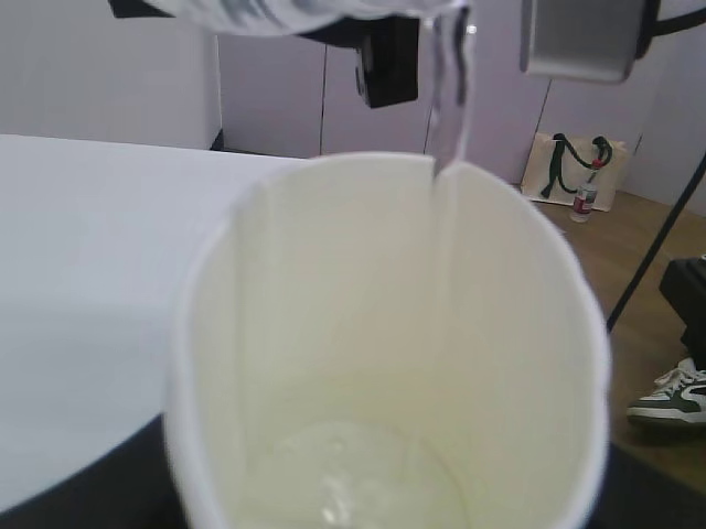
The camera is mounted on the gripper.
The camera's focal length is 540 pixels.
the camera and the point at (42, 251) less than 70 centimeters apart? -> Yes
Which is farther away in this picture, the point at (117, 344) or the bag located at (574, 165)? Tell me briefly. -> Probably the bag located at (574, 165).
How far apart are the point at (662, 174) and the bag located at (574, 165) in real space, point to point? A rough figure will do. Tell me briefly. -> 41 centimeters or so.
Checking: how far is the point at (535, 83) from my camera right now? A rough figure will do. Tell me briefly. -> 200 centimeters.
